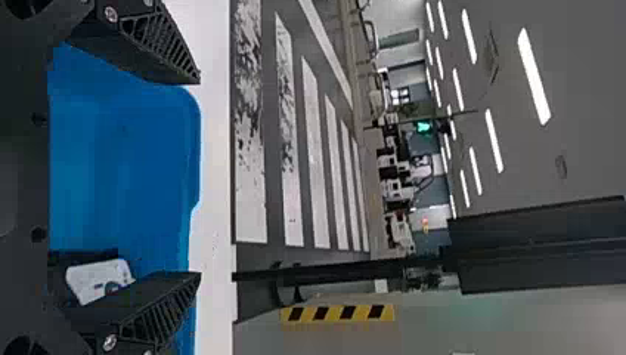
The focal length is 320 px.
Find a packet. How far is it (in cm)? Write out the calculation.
Pixel: (96, 280)
Endpoints: (72, 288), (128, 265)
Size in pixels = √((128 − 72)² + (288 − 265)²) = 61 px
Physical size ≈ 4.9 cm
Distance from the camera = focal length × physical size / size in pixels = 320 × 4.9 / 61 = 25.7 cm
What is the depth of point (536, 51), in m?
3.696
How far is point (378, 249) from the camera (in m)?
6.664
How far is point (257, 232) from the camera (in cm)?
215.0
